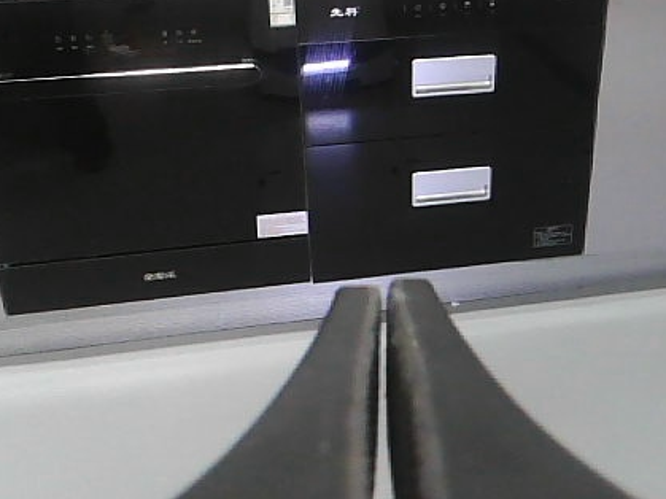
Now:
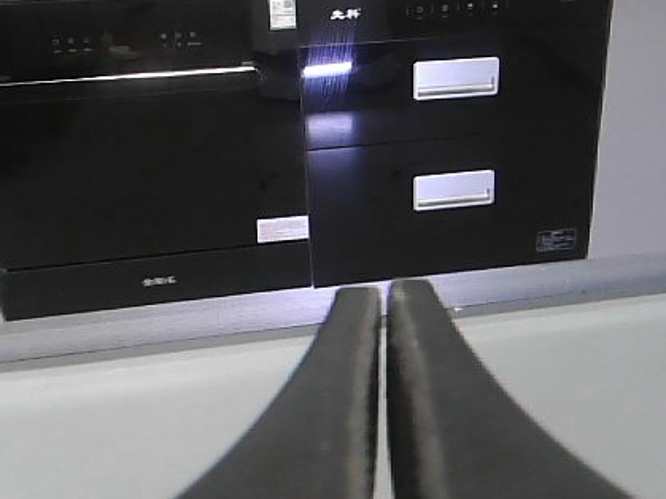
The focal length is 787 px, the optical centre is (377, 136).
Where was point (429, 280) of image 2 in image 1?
[428, 278]
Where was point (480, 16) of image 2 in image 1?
[478, 14]
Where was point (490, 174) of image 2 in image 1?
[487, 170]
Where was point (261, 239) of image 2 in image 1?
[261, 234]
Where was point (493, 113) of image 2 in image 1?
[490, 110]
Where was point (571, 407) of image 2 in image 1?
[567, 401]
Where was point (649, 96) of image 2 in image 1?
[645, 93]
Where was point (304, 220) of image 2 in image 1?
[303, 215]
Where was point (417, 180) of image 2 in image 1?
[415, 176]
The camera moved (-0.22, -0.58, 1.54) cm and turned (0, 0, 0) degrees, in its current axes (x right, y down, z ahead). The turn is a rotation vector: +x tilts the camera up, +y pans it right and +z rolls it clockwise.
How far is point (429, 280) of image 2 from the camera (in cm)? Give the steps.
In image 1: (428, 278)
Lens distortion: small
Without the rotation = (428, 278) rotated by (0, 0, 0) degrees = (428, 278)
Shift in y = 278 - 280 = -2 px, too small to triangulate
Estimated depth ≈ 164.2 cm
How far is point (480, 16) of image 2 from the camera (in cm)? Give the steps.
In image 1: (478, 14)
Lens distortion: small
Without the rotation = (478, 14) rotated by (0, 0, 0) degrees = (478, 14)
Shift in x = 478 - 480 = -2 px, too small to triangulate
Estimated depth ≈ 142.9 cm
